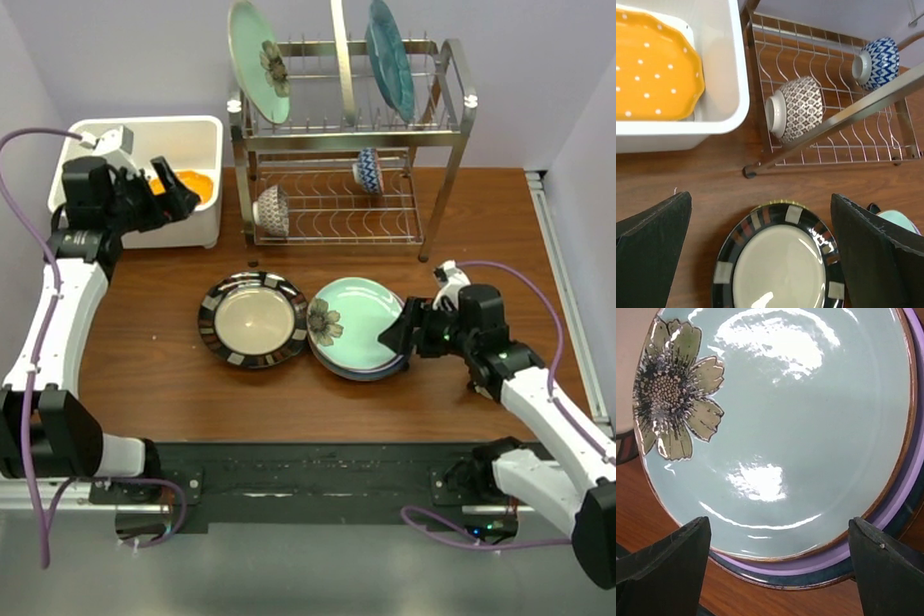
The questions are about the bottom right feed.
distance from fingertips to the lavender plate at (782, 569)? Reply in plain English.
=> From the fingertips, the distance to the lavender plate at (782, 569) comes to 55 mm.
